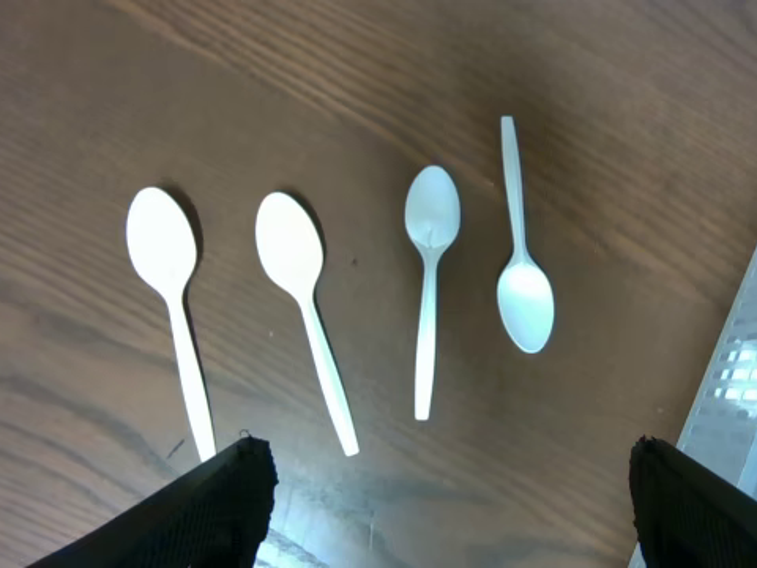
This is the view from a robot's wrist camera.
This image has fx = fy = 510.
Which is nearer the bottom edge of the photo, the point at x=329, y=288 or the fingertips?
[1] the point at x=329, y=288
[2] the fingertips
2

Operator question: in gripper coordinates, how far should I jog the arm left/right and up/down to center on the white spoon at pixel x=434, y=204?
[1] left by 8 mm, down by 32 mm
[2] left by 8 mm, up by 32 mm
1

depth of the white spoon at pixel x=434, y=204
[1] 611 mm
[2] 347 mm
2

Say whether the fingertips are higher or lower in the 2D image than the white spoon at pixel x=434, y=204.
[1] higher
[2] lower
2

